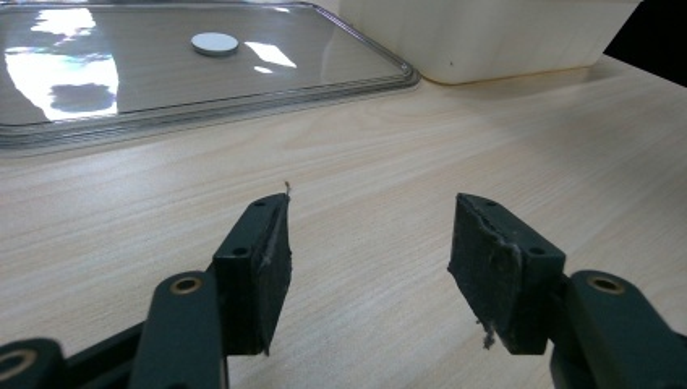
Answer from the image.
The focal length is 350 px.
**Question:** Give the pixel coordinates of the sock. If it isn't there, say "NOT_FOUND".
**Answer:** NOT_FOUND

**Question:** From the camera, how far is the point at 522,42? (Unit: cm) Leave out the unit.
**Answer:** 31.1

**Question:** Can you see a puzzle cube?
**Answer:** Nope.

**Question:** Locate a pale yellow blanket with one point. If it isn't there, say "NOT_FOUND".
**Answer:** NOT_FOUND

**Question:** Not the pixel distance, the real one: how far is the tabletop at 405,136 from the point at 300,31? (Unit: cm) Leave out the unit. If it isn't there, say "NOT_FOUND".
**Answer:** 18.0

**Question:** distance from camera to the point at 18,57? (Unit: cm) Leave out the unit.
**Answer:** 21.8

